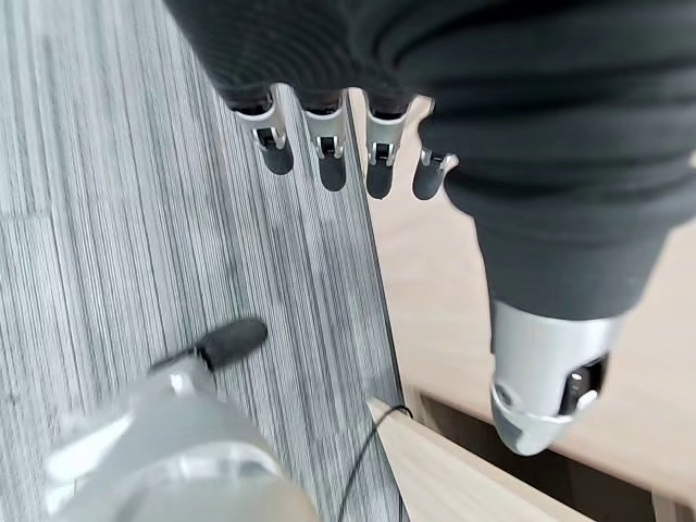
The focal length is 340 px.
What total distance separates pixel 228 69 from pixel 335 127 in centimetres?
8.2

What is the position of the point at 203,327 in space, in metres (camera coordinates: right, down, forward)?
(-0.259, 0.081, 0.582)

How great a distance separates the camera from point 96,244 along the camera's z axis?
534 millimetres

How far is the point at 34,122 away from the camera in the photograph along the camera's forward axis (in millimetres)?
514

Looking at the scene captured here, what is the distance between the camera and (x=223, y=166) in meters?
0.62

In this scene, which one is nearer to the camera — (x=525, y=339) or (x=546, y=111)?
(x=546, y=111)

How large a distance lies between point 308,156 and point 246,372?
0.43 metres

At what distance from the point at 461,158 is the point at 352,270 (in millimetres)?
641

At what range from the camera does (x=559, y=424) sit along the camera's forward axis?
0.08 metres

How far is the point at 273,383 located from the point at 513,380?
59.6 centimetres

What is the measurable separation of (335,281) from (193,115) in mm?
390

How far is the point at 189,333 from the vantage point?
57.3 centimetres

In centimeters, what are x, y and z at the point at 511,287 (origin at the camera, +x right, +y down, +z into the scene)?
(3.1, 0.1, 6.7)

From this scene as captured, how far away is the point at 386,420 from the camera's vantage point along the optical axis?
2.121 ft

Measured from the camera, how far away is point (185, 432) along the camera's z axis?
0.970 feet

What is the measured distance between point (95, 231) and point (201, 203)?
6.36 inches

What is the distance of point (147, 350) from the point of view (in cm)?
54.7

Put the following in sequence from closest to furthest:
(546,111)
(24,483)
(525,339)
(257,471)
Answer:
(546,111) < (525,339) < (257,471) < (24,483)

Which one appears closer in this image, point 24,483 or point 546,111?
point 546,111

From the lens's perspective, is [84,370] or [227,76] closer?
[227,76]

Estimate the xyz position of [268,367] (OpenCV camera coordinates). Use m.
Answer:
(-0.159, 0.157, 0.619)

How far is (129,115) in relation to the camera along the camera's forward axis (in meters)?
0.56

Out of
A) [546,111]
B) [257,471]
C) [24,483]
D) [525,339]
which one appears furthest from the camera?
[24,483]
